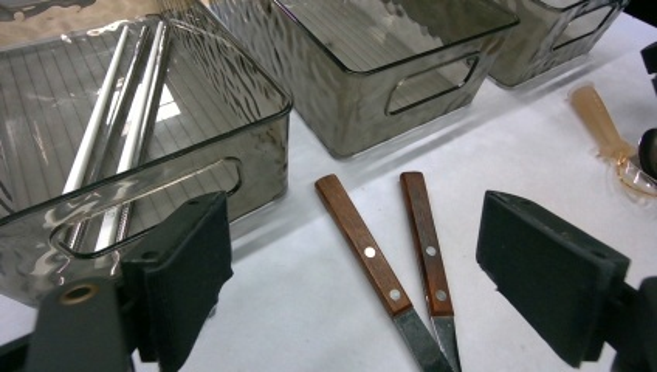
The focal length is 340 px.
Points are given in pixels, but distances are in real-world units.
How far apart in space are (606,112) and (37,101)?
1.526 feet

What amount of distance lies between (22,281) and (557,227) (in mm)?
195

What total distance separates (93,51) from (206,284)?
12.17 inches

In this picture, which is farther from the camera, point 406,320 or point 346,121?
point 346,121

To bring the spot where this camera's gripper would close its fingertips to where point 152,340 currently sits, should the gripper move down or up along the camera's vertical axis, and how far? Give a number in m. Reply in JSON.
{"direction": "down", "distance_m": 0.023}

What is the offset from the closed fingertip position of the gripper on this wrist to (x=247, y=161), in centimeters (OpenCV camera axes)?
(-5.2, -1.9, 6.0)

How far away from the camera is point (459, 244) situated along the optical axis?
0.702ft

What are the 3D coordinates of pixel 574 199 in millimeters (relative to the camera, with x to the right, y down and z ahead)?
(182, 10, 245)

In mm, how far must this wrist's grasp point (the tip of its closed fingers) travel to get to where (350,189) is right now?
119

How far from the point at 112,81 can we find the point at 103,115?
1.57 inches

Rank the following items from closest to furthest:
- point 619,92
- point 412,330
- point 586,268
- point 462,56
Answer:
point 586,268 < point 412,330 < point 462,56 < point 619,92

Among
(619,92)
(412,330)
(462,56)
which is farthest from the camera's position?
(619,92)

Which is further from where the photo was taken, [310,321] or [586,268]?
[310,321]

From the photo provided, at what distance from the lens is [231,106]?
255 millimetres

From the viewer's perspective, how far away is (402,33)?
0.338 m

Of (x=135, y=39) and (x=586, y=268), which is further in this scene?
(x=135, y=39)

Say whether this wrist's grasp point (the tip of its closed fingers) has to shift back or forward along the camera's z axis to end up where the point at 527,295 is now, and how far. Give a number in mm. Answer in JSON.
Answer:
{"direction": "back", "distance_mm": 33}

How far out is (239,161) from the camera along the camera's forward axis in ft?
0.556

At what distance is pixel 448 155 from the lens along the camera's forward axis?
0.848ft

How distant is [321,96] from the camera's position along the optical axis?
0.732 feet

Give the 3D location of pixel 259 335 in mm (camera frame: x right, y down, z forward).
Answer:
(-35, 77, 172)

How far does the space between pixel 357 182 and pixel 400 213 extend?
0.120 ft

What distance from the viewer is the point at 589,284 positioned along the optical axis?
0.064 meters

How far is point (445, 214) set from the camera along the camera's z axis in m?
0.226

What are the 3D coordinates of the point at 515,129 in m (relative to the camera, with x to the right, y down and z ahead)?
(0.160, -0.048, 0.283)

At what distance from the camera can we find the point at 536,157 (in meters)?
0.267
